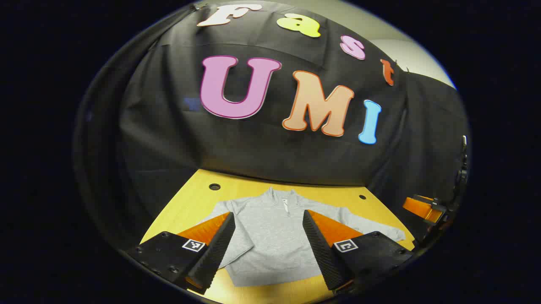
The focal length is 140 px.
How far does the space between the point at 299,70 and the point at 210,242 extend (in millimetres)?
606

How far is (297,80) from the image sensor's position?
451 millimetres

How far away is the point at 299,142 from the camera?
577 mm

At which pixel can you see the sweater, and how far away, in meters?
(271, 236), 0.347 meters

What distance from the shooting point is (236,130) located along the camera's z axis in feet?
1.771

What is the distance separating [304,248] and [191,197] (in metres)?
0.439

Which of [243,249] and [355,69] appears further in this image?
[355,69]

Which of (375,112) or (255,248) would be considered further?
(375,112)

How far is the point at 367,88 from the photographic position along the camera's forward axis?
0.458m

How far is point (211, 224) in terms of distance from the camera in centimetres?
10.3

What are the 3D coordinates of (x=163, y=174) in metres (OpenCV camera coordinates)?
(-0.538, 0.105, 0.517)

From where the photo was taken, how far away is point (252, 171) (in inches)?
25.08

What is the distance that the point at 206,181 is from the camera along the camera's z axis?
1.800ft

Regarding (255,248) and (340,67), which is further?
(340,67)

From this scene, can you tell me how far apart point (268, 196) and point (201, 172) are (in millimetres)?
360

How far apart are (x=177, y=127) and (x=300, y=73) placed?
1.947ft

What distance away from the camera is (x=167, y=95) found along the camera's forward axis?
0.414m

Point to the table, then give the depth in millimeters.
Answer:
[190, 199], 419 millimeters

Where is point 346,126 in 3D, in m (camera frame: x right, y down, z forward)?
(0.354, -0.158, 0.550)
